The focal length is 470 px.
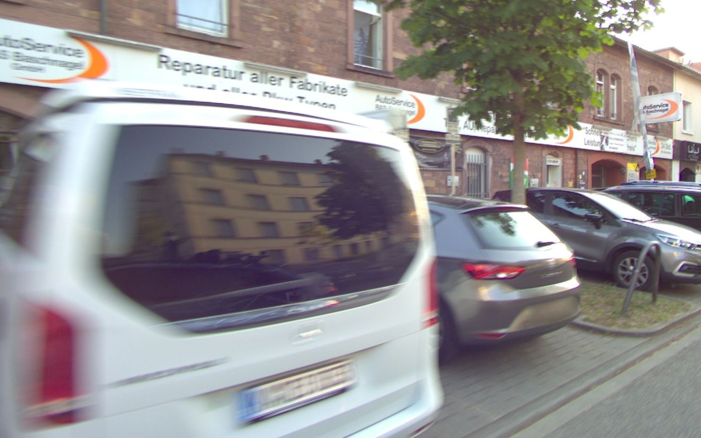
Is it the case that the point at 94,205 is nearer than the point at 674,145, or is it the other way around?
the point at 94,205

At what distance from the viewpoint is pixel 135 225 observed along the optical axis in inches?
59.9

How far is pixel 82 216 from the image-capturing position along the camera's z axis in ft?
4.87

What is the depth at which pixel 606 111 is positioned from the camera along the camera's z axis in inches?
787

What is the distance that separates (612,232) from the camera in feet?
24.5

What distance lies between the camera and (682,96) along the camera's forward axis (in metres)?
24.0

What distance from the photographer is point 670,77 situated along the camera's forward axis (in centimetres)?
2314

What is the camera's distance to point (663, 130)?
899 inches

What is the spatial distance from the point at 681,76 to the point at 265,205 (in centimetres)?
2924

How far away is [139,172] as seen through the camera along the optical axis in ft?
5.16

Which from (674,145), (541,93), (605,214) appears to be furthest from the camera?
(674,145)

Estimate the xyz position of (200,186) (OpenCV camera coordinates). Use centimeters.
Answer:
(-53, -11, 166)

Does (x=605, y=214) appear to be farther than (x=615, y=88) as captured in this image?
No

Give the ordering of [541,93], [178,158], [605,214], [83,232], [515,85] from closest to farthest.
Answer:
[83,232]
[178,158]
[515,85]
[541,93]
[605,214]

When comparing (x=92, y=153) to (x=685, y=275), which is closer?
(x=92, y=153)

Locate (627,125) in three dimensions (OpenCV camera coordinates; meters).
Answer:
(12.58, -4.11, 20.72)

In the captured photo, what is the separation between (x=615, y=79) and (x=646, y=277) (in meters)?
17.2

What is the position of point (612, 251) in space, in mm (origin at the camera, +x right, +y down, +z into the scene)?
(4216, 494, 7463)

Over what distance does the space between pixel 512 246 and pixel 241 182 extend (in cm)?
351

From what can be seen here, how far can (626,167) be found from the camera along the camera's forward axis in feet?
69.0

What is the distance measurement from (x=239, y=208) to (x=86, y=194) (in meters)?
0.48

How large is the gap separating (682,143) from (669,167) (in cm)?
161

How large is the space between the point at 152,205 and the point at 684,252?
7.60 meters
